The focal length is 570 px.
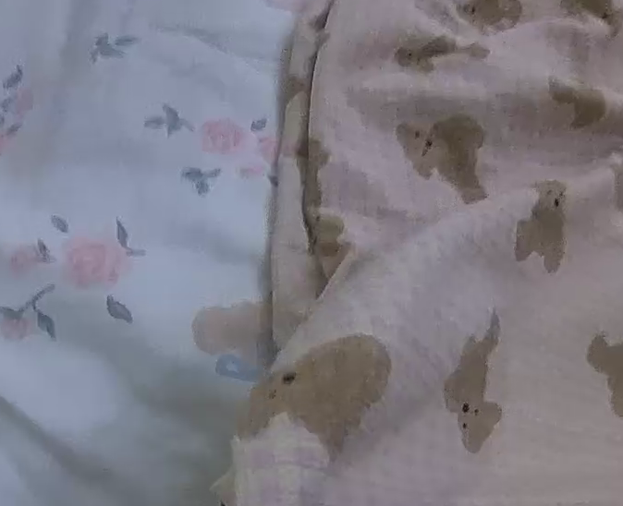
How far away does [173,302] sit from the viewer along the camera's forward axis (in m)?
0.18

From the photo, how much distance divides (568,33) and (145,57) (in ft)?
0.77

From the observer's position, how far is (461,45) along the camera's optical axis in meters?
0.26

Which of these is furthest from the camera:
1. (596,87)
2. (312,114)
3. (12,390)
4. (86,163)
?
(596,87)

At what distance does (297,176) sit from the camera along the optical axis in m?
0.21

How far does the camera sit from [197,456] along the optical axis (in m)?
0.17

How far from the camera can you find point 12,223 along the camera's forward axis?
17.8 cm

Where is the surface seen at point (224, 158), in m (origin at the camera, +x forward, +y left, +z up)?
(0.213, 0.032, 0.037)

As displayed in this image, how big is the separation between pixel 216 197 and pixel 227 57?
70 mm

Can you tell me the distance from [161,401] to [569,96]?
9.73 inches

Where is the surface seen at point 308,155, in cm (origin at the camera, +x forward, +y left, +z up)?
(21.8, 0.1, 3.8)

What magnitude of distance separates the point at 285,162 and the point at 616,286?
0.523ft

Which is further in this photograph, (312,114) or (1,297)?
(312,114)

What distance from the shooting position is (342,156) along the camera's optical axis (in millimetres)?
217

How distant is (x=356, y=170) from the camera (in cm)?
21.6

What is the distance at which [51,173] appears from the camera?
19.0 cm

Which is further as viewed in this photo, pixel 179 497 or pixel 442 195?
pixel 442 195

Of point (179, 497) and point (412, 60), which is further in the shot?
point (412, 60)

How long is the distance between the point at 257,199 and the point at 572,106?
7.01 inches

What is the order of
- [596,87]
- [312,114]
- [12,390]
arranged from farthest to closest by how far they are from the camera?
[596,87] > [312,114] > [12,390]

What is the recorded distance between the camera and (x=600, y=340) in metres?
0.22

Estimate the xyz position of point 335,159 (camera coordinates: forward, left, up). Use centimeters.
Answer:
(21.6, -1.0, 3.6)

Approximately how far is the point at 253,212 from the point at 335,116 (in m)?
0.05
